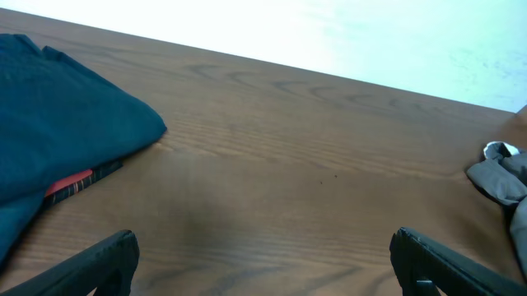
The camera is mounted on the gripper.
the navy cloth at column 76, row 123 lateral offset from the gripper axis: Left by 229 mm
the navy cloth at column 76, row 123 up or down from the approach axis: Down
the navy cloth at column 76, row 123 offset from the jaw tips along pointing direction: 229 mm
